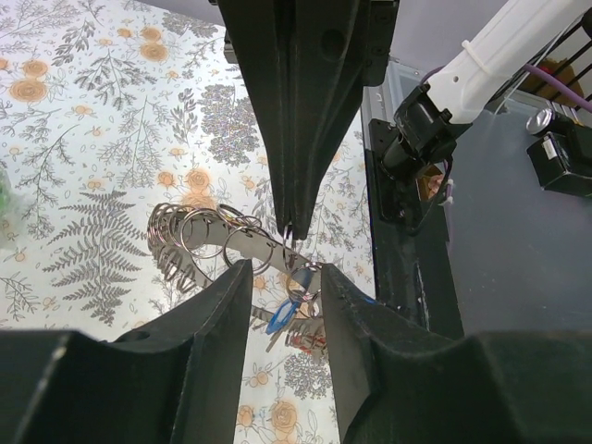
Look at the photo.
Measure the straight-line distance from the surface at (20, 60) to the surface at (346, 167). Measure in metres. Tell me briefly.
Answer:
About 0.466 m apart.
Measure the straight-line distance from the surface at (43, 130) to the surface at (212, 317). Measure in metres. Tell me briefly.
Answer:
About 0.466 m apart.
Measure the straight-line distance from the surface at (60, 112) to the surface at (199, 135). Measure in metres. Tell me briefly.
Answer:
About 0.172 m apart.
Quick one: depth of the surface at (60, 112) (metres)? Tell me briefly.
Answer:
Roughly 0.453 m.
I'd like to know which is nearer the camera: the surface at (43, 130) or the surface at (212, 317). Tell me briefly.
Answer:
It looks like the surface at (212, 317) is nearer.
